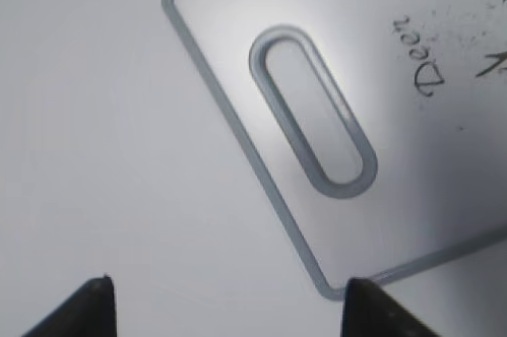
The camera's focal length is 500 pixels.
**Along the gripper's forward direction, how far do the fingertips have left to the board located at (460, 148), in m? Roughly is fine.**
0.16

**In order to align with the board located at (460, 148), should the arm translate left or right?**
right

